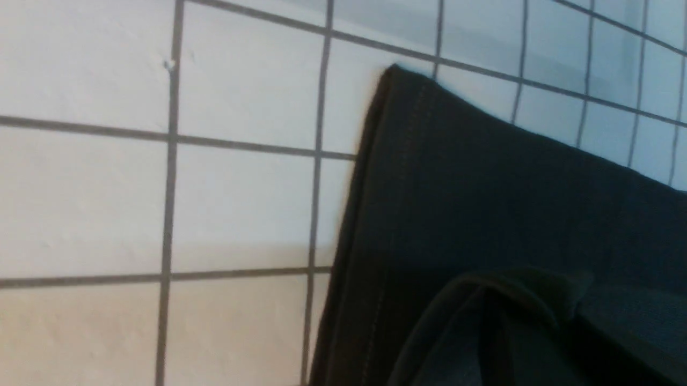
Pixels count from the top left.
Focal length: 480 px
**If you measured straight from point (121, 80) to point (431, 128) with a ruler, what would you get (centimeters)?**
10 centimeters

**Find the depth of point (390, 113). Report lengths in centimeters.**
17 centimeters

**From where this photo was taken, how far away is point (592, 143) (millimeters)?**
234 millimeters

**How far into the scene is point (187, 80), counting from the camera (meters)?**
0.13 meters

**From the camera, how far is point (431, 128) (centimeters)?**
18 centimeters

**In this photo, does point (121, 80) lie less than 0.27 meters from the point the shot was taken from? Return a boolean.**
true

